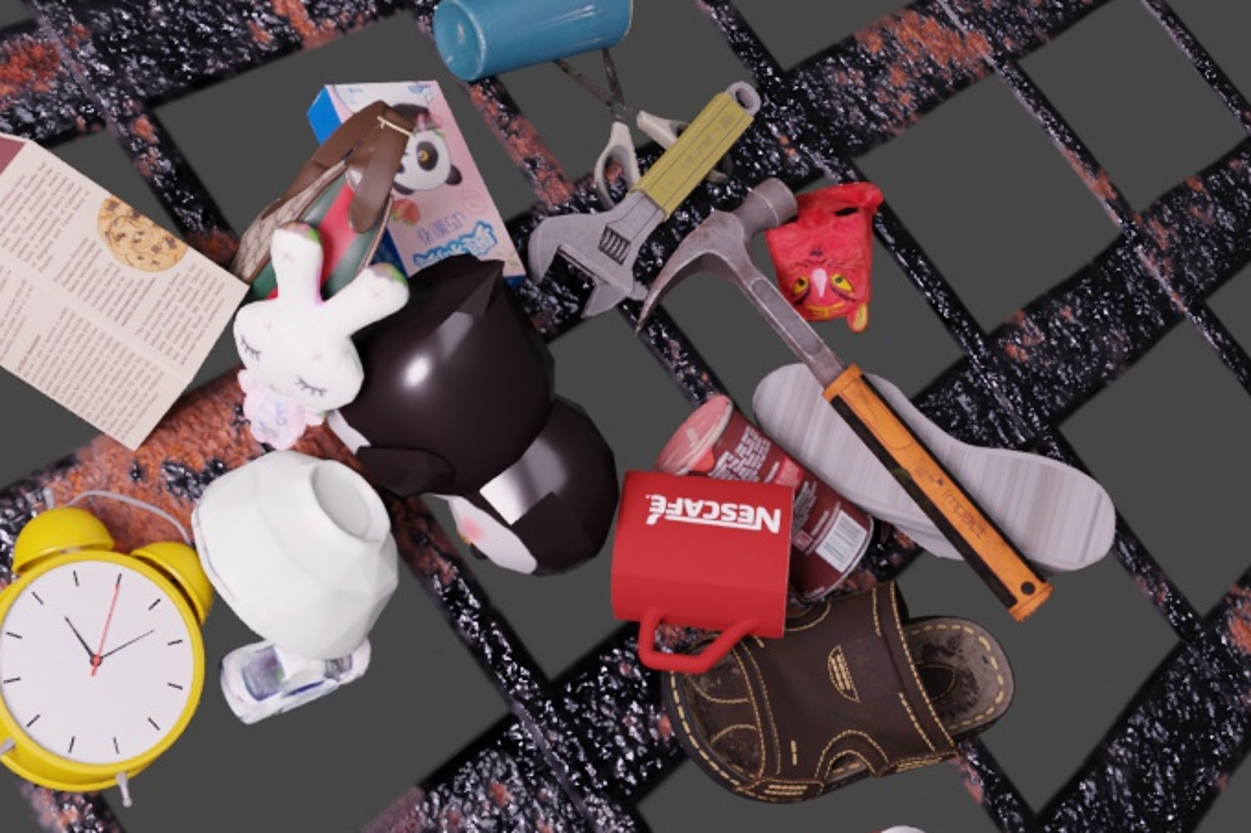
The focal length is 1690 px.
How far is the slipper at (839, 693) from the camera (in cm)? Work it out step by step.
Edge pixels: (678, 738), (999, 646)
True span parallel to the image plane: about 20.0 cm
Span in pixels = sqrt((999 - 678)^2 + (738 - 646)^2) = 334 px
Depth = focal length * true span / span in pixels = 1690 * 20.0 / 334 = 101.2 cm
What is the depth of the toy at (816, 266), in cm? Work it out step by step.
Edge pixels: (855, 181), (855, 332)
True span parallel to the image plane: about 10.7 cm
Span in pixels = 332 - 181 = 151 px
Depth = focal length * true span / span in pixels = 1690 * 10.7 / 151 = 119.8 cm
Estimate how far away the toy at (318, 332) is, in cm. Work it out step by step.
Edge pixels: (379, 263), (288, 449)
True span parallel to the image plane: about 10.7 cm
Span in pixels = sqrt((379 - 288)^2 + (449 - 263)^2) = 207 px
Depth = focal length * true span / span in pixels = 1690 * 10.7 / 207 = 87.4 cm
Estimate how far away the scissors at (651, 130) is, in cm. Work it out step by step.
Edge pixels: (561, 58), (610, 207)
True span parallel to the image plane: about 11.1 cm
Span in pixels = sqrt((610 - 561)^2 + (207 - 58)^2) = 157 px
Depth = focal length * true span / span in pixels = 1690 * 11.1 / 157 = 119.5 cm
